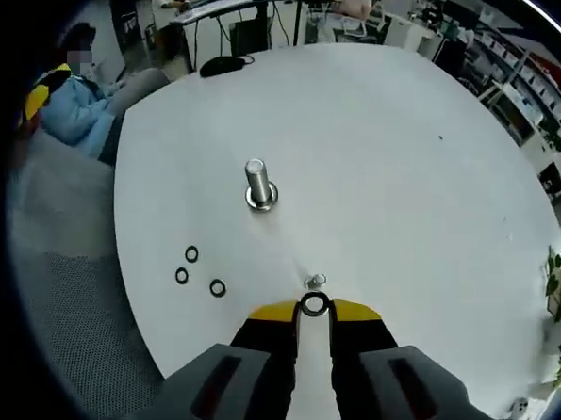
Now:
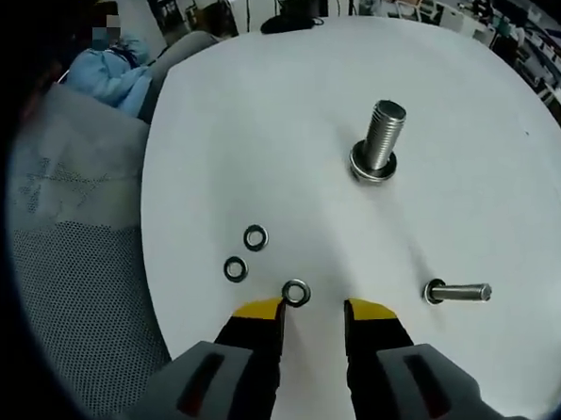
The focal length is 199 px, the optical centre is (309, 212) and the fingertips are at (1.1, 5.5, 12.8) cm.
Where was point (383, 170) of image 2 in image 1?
[268, 201]
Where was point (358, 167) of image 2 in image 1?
[251, 201]
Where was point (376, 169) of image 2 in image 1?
[262, 201]
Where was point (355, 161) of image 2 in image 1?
[250, 197]
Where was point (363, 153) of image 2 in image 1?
[252, 192]
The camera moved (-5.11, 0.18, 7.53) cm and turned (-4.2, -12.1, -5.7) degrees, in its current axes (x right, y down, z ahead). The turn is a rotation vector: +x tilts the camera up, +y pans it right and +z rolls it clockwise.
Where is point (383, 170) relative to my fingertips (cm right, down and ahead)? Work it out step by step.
In image 1: (268, 201)
Lens distortion: small
With the camera's turn undone = (268, 201) rotated by (4.2, 12.1, 5.7) degrees = (312, 185)
Disparity in x = 312 − 383 = -71 px
Pixels from centre = 312 − 309 = 3 px
Depth = (focal length × move right − pixels from centre × move ahead) ÷ disparity = (199 × (-5.11) − 3 × 7.53) ÷ (-71) = (-1016.89 − 22.59) ÷ (-71) = -1039.48 ÷ (-71) = 14.6 cm
Right of the camera ≈ 5.8 cm
Down from the camera ≈ -3.2 cm
Offset = (right, down, depth) − fingertips = (5.8, -3.2, 14.6) − (1.1, 5.5, 12.8) = (4.7, -8.7, 1.8) cm
Between the fingers? no
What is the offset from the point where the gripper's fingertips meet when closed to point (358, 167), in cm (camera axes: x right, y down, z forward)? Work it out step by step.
In image 1: (251, 201)
Lens distortion: small
With the camera's turn undone = (251, 201) rotated by (4.2, 12.1, 5.7) degrees = (296, 183)
Disparity in x = 296 − 358 = -62 px
Pixels from centre = 296 − 309 = -13 px
Depth = (focal length × move right − pixels from centre × move ahead) ÷ disparity = (199 × (-5.11) − (-13) × 7.53) ÷ (-62) = (-1016.89 − (-97.89)) ÷ (-62) = -919 ÷ (-62) = 14.8 cm
Right of the camera ≈ 3.8 cm
Down from the camera ≈ -3.5 cm
Offset = (right, down, depth) − fingertips = (3.8, -3.5, 14.8) − (1.1, 5.5, 12.8) = (2.7, -9.0, 2.0) cm
Between the fingers? no
